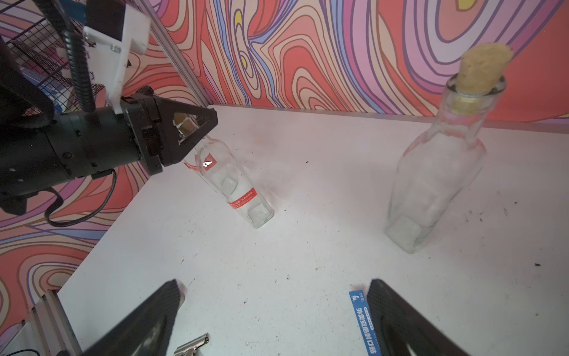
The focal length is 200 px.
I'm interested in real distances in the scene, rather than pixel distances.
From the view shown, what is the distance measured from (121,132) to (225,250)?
30.4cm

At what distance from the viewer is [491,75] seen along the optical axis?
0.388ft

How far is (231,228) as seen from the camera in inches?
17.94

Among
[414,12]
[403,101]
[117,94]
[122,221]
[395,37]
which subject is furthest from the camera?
[122,221]

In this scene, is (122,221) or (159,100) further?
(122,221)

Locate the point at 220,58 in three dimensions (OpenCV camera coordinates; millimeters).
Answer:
(-174, -352, 635)

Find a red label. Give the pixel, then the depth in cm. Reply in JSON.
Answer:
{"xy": [243, 198], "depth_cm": 35.5}

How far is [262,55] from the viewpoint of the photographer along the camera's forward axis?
554 mm

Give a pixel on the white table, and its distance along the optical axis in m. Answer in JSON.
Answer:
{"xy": [323, 148], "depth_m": 0.489}

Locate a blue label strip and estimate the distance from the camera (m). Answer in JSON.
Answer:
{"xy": [363, 320], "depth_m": 0.291}

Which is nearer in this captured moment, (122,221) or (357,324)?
(357,324)

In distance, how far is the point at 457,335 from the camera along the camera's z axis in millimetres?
253

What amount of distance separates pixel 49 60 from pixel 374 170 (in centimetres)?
75.7

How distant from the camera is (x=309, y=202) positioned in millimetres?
425

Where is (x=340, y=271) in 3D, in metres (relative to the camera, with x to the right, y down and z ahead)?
(0.112, 0.148, 0.336)

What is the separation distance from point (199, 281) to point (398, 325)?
0.422 meters

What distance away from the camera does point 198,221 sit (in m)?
0.500

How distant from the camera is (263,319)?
33.7 centimetres

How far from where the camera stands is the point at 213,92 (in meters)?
0.785

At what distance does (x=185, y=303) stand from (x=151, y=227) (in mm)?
240
